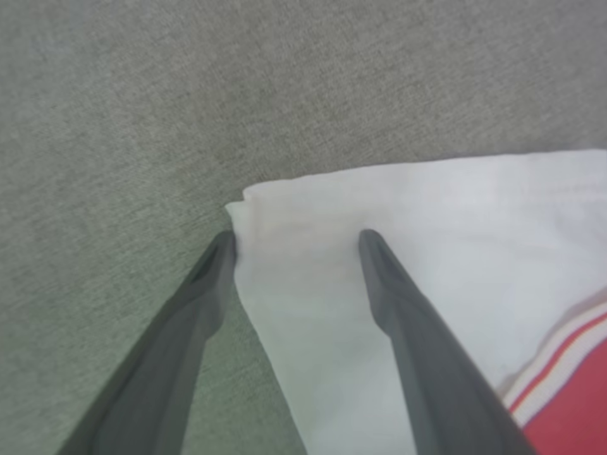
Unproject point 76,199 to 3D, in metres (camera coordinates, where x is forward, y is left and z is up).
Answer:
(0.107, 0.078, 0.010)

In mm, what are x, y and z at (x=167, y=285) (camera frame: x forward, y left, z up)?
(108, 46, -20)

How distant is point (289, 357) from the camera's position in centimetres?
11.0

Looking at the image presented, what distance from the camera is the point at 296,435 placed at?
0.11 m

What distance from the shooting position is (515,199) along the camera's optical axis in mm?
116

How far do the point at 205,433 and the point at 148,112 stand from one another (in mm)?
115

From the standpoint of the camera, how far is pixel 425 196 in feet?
0.37

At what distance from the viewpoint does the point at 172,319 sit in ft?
0.24

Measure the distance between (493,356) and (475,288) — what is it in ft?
0.09

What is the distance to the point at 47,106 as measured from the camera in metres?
0.11

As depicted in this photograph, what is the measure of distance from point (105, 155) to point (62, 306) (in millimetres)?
54

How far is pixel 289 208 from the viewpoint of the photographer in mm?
109

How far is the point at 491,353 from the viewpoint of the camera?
11.4cm

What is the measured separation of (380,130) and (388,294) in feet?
0.20

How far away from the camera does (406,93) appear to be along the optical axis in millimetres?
112

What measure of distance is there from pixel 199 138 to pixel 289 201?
0.04 m

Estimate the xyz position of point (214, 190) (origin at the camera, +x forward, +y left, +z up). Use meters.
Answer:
(0.109, 0.031, 0.013)
